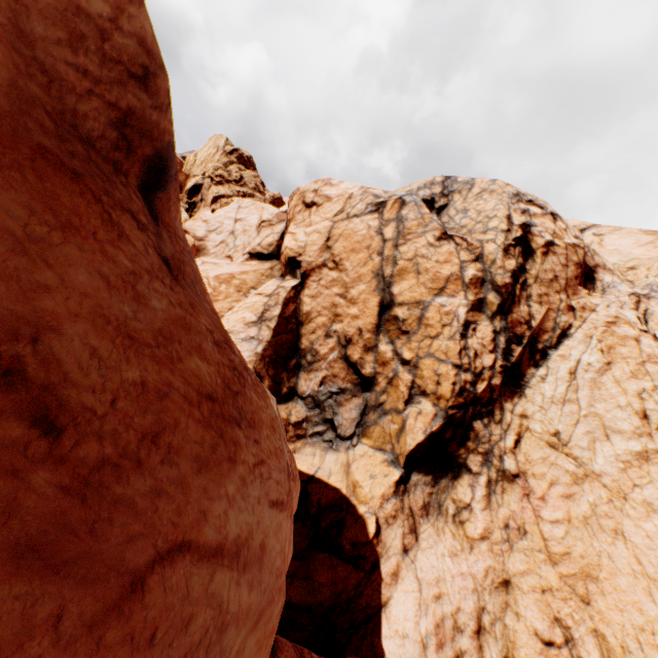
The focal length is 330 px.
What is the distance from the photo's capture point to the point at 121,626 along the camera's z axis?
4.50 ft

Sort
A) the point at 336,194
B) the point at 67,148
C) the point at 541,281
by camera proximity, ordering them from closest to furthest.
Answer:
the point at 67,148, the point at 541,281, the point at 336,194

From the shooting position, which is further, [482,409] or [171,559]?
[482,409]

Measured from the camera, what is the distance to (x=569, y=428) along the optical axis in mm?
16750

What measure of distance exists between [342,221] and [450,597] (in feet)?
63.5

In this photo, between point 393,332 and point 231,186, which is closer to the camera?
point 393,332

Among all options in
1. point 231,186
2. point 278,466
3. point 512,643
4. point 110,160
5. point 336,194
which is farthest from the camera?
point 231,186

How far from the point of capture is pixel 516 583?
44.8ft

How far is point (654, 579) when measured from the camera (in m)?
13.5

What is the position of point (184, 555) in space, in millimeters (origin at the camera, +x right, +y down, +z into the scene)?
(-781, 1226, 1779)

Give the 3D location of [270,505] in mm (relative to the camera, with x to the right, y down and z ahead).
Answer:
(-511, 1551, 2895)

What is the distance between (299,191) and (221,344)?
23712 millimetres

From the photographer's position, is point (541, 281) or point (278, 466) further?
point (541, 281)

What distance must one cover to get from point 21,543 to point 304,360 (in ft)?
61.6

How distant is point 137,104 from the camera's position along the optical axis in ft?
7.53

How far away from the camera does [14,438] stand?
124 centimetres

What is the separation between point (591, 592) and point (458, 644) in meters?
6.23

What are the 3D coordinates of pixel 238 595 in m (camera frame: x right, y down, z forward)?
(-0.58, 1.69, 2.09)

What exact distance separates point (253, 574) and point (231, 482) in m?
0.66

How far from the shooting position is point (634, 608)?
516 inches

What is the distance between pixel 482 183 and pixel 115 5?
72.0 feet

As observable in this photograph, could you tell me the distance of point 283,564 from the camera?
2855 millimetres

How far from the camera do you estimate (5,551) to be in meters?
1.10
